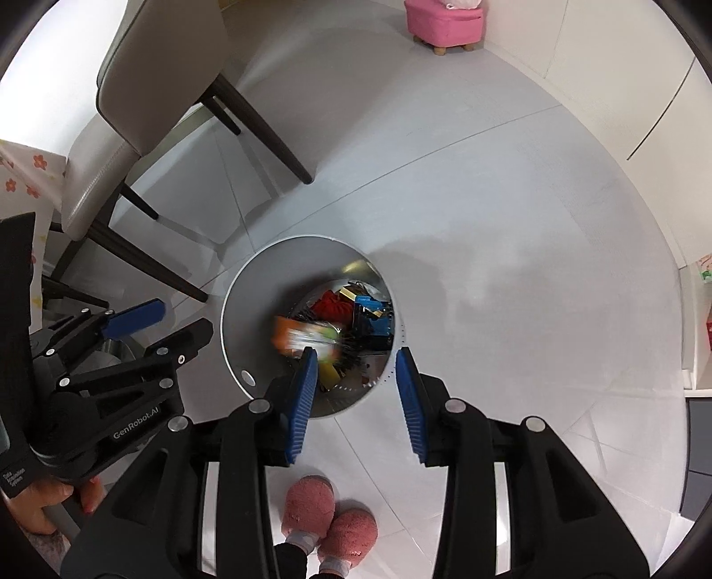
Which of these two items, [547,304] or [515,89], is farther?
[515,89]

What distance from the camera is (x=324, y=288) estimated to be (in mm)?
567

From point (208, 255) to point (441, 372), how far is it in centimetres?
66.1

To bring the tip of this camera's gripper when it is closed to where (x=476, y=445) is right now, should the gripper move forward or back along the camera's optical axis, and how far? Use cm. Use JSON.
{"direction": "back", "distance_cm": 7.2}

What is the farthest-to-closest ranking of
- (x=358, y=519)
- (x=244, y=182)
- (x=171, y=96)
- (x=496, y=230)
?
(x=244, y=182) > (x=496, y=230) > (x=358, y=519) > (x=171, y=96)

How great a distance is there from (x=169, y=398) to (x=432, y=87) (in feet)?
3.338

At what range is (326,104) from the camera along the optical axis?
0.763 metres

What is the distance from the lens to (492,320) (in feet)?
1.730

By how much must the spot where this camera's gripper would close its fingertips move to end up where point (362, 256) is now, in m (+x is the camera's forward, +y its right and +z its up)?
(0.188, 0.007, 0.071)

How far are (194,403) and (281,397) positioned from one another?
2.291 feet

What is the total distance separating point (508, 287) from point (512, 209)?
0.204 metres

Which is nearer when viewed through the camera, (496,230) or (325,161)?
(496,230)

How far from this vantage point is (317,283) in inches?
21.38

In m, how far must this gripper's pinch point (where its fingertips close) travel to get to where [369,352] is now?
0.402

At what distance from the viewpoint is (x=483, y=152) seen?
630 mm

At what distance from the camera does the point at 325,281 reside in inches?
21.56

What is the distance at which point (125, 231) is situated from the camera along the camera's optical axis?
798 mm

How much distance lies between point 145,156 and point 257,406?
1.273 meters

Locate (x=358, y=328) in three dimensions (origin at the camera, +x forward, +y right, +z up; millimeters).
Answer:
(521, 6, -82)

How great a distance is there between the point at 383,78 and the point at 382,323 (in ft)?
2.795

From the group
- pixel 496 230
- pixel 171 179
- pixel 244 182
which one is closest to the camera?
pixel 496 230

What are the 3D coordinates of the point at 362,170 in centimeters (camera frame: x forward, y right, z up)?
(66.7, 1.9, 30.1)

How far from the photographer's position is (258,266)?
34.9cm

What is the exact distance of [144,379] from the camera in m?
0.094

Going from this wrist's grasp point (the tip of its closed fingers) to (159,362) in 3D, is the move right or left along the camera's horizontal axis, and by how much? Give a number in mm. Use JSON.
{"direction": "left", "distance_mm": 94}

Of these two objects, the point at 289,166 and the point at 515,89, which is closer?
the point at 289,166

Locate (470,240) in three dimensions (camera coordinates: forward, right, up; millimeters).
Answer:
(577, 262, 103)
